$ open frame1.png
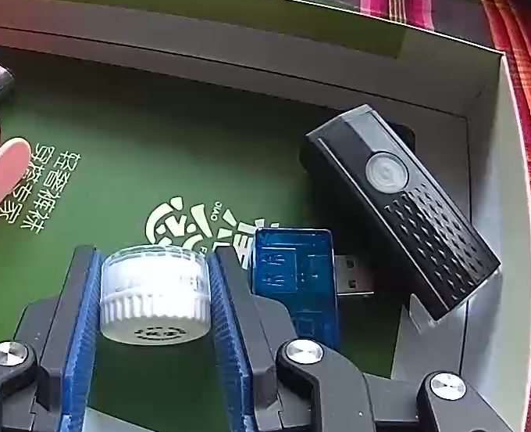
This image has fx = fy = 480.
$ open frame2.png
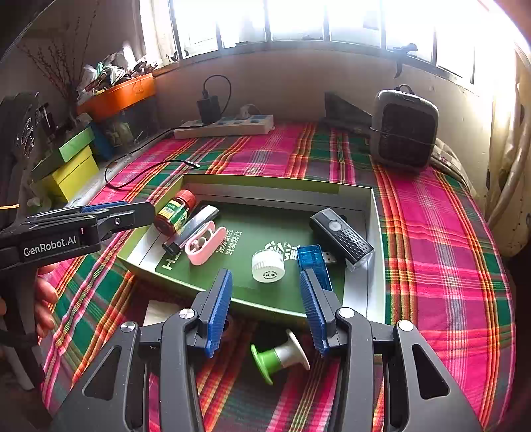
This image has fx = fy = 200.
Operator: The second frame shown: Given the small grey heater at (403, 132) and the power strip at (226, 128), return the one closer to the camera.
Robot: It's the small grey heater.
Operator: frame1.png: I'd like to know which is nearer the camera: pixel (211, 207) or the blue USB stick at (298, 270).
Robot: The closer one is the blue USB stick at (298, 270).
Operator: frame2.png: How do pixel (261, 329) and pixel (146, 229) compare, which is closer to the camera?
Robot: It looks like pixel (261, 329) is nearer.
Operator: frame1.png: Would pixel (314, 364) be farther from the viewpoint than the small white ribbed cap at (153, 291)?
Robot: nope
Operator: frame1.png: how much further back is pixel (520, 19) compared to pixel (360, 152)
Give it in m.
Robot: Pixel (520, 19) is 0.100m farther back.
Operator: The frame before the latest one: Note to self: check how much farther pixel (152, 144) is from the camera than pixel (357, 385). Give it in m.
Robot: About 0.078m.
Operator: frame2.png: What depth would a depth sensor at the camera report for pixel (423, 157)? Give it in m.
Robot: That's 0.249m.
